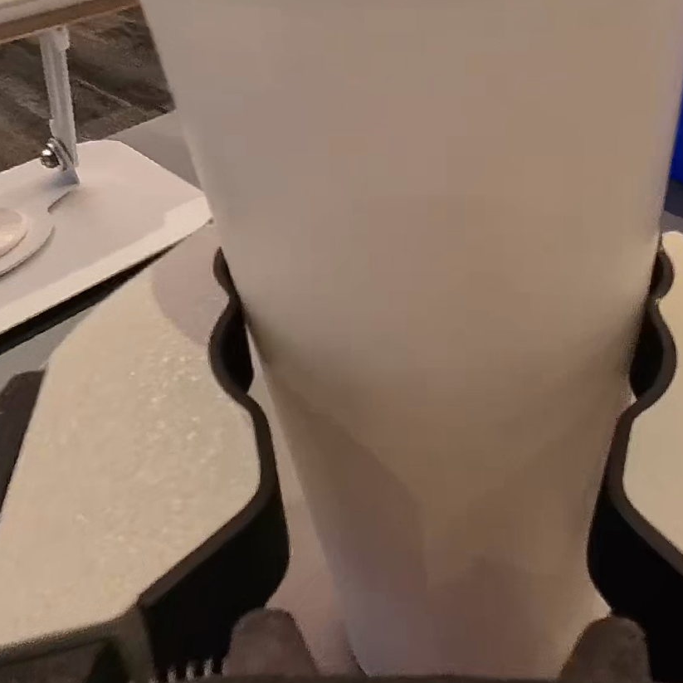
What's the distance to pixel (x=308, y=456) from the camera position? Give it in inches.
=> About 4.6 in.
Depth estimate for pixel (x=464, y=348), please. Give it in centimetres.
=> About 8.5 cm.
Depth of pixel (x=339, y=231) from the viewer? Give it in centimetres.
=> About 7.7 cm.
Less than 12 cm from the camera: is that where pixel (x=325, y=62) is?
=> Yep.
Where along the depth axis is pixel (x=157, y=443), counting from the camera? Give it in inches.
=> About 3.3 in.
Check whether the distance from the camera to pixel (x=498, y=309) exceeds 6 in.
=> Nope.
